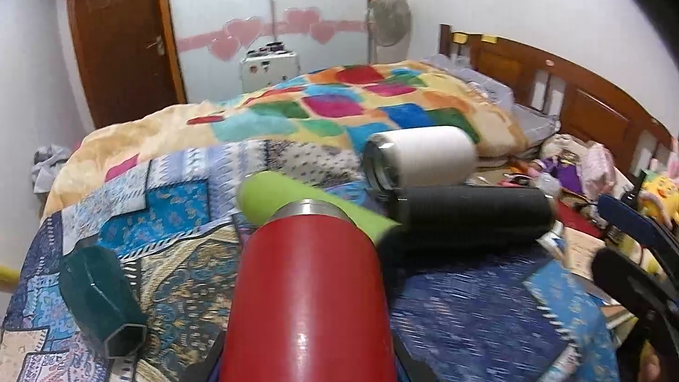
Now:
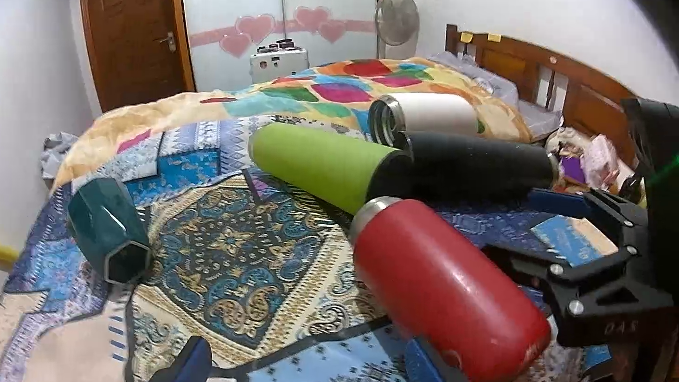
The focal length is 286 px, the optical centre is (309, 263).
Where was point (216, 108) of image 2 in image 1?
[204, 131]
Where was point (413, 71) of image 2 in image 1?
[407, 77]
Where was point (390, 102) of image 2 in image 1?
[384, 143]
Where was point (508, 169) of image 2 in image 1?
[505, 223]
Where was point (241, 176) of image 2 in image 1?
[231, 226]
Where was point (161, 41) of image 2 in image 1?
[149, 45]
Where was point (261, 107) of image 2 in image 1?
[250, 130]
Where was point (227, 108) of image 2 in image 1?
[215, 131]
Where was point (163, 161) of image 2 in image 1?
[151, 194]
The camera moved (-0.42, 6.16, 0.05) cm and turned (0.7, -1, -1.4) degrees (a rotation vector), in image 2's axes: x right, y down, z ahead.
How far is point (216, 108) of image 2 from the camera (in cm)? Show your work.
Match in image 1: (204, 131)
Lens distortion: too large to triangulate
Depth ≈ 52.7 cm
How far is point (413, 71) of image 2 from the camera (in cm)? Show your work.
Match in image 1: (407, 77)
Lens distortion: too large to triangulate
Depth ≈ 87.3 cm
